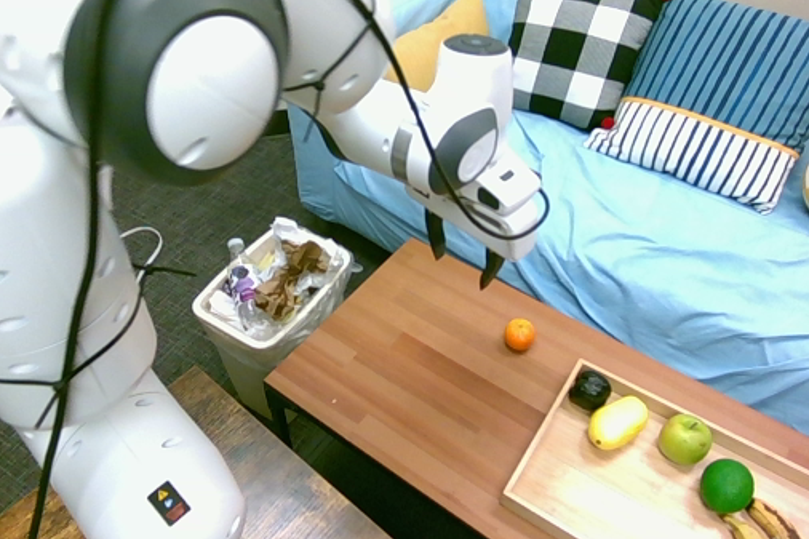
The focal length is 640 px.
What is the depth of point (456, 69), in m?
0.669
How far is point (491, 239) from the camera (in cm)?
81.8
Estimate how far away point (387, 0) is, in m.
0.469
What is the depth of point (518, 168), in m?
0.768
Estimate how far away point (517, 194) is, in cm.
74.8
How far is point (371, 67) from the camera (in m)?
0.472
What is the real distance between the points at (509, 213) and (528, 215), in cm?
2.8
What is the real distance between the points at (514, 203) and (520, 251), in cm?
7.4
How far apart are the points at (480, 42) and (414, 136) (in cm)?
13.8
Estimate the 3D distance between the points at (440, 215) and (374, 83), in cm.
42.4
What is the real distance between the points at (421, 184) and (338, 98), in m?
0.219
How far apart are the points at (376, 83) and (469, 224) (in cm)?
38.1
